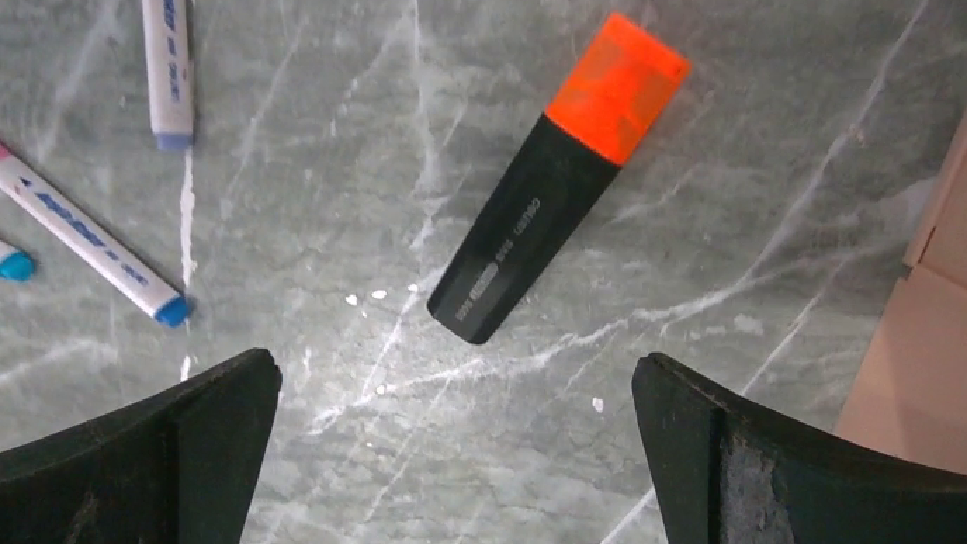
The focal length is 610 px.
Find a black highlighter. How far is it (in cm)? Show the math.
Position in the image: (517, 246)
Opposite edges: (453, 331), (654, 36)
Size in the image = sqrt((654 - 453)^2 + (331 - 36)^2) = 357 px
Physical size ≈ 10.4 cm
Depth = focal length * physical size / size in the image = 610 * 10.4 / 357 = 17.8 cm
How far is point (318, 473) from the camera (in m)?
0.245
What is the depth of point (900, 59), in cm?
15.8
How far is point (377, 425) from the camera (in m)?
0.231
